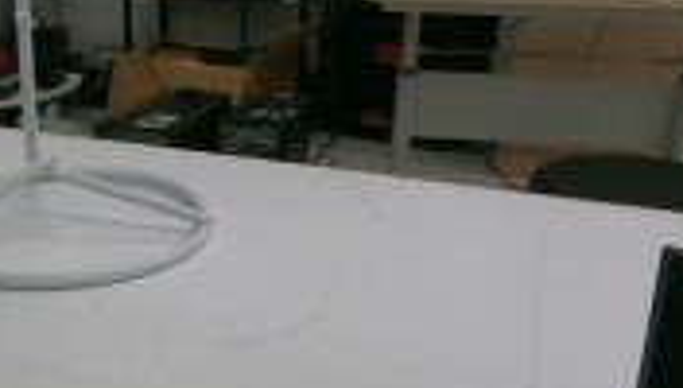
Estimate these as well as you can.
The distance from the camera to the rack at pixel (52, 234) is 0.349 metres.
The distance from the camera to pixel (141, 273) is 0.314 metres.
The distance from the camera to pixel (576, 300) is 0.324 metres.
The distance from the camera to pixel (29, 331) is 0.267 metres.
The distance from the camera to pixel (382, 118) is 2.981 metres.
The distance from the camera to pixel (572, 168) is 1.294 metres.
